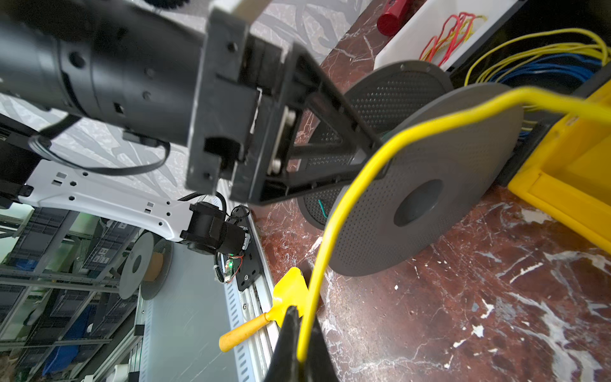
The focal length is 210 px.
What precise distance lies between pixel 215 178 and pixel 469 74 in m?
0.32

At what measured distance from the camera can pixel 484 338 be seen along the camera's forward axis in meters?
0.21

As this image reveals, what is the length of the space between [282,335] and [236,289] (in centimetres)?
43.7

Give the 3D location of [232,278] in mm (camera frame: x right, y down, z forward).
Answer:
(-146, 179, 481)

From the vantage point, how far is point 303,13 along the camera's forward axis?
0.57 metres

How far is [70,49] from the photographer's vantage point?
86 millimetres

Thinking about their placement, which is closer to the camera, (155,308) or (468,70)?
(468,70)

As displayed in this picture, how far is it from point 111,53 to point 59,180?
0.30m

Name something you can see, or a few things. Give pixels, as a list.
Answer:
- cable [330,229]

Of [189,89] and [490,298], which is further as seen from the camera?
[490,298]

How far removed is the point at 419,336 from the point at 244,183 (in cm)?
27.1

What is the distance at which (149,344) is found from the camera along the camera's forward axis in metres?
0.61

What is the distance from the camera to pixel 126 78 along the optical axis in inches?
3.61

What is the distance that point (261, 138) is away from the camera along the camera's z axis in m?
0.09

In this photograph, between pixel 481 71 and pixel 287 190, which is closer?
pixel 287 190

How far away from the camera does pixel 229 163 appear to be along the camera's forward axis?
0.317ft

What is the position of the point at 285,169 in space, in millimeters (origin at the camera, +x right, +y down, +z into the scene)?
(-6, -10, 106)

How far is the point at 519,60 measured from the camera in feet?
0.88
